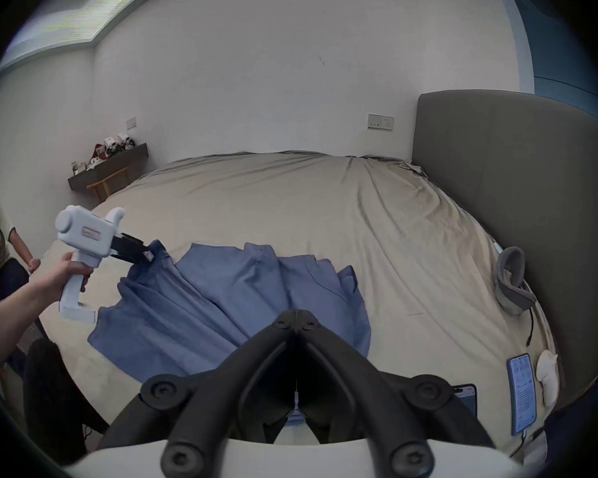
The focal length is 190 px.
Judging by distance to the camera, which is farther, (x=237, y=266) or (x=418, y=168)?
(x=418, y=168)

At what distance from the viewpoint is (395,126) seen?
1.043 metres

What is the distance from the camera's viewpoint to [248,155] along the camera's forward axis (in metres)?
1.229

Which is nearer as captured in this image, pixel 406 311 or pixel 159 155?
pixel 406 311

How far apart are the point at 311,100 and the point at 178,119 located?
1.083 metres

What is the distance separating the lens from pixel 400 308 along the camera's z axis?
297 millimetres

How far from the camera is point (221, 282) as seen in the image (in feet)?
1.144

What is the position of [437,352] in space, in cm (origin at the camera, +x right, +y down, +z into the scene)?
(22.1, 18.2, 22.0)

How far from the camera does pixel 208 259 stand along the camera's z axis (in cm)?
40.1

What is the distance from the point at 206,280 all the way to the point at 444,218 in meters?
0.725

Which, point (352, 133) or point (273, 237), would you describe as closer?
point (273, 237)

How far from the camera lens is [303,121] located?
3.698 feet

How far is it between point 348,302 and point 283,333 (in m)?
0.238

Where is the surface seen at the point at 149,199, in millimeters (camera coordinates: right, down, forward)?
(-712, -184, 723)

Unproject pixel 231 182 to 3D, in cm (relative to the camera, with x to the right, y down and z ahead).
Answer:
(-30.3, -25.2, 80.5)

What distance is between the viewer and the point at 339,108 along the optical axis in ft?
3.417

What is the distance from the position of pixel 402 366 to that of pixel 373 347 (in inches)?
2.21

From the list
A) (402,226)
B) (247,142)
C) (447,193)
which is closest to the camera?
(402,226)

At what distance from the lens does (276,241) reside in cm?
45.9

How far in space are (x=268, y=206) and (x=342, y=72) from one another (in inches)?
41.46

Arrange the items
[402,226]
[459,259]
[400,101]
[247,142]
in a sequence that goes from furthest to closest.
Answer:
1. [247,142]
2. [400,101]
3. [402,226]
4. [459,259]

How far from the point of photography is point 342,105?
1025mm

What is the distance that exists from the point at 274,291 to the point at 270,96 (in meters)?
1.271
